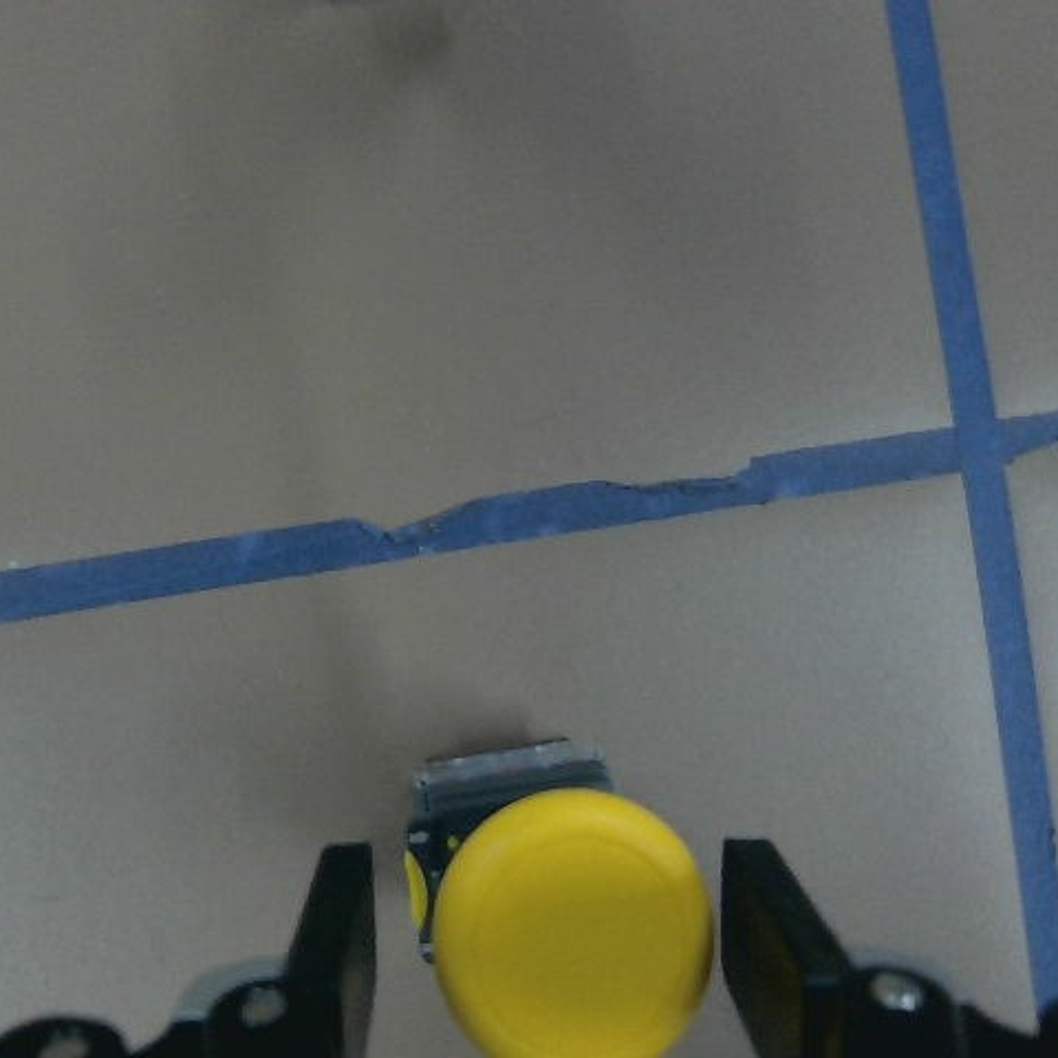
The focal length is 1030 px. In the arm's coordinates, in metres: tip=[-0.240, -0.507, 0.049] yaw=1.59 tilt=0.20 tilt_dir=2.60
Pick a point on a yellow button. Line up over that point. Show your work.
Yellow button: pixel (576, 926)
Where the gripper would land: (545, 898)
Error right in the picture: about 0.000 m
Error up in the picture: about 0.003 m
Picture right, in the arm's axes = (cos(yaw), sin(yaw)) = (cos(1.59), sin(1.59)) = (-0.019, 1.000)
Picture up, in the arm's axes = (-sin(yaw), cos(yaw)) = (-1.000, -0.019)
Move = error right * picture right + error up * picture up = 0.000 * (-0.019, 1.000) + 0.003 * (-1.000, -0.019) = (-0.003, 0.000) m
Goal = tip + move = (-0.240, -0.507) + (-0.003, 0.000) = (-0.243, -0.507) m
Distance to move = sqrt((-0.003)^2 + 0.000^2) = 0.003 m
Already lined up (within 0.02 m)? 0.003 < 0.02, so yes
